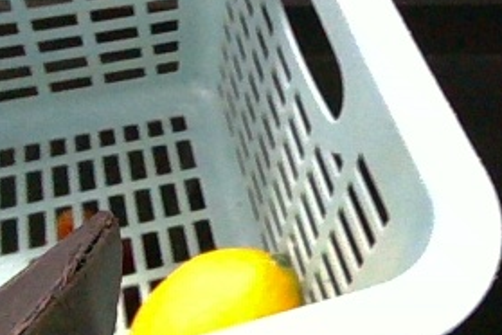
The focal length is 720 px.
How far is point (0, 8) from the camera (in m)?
0.36
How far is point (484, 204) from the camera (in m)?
0.18
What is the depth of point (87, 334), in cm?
8.8
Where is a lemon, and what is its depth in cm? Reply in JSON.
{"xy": [222, 289], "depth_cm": 28.6}
